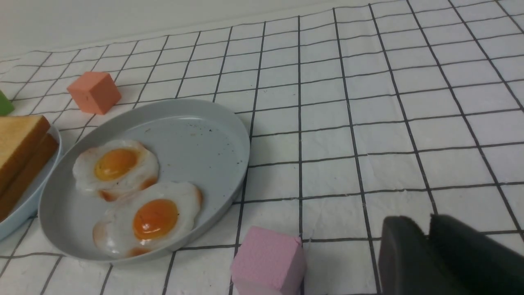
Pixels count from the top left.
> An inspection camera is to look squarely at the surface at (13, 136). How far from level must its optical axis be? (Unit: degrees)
85 degrees
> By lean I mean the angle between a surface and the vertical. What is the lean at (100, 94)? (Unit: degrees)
0 degrees
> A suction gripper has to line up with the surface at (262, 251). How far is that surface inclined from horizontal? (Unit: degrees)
5 degrees
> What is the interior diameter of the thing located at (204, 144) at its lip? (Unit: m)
0.18 m
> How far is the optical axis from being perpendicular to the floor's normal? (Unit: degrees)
42 degrees
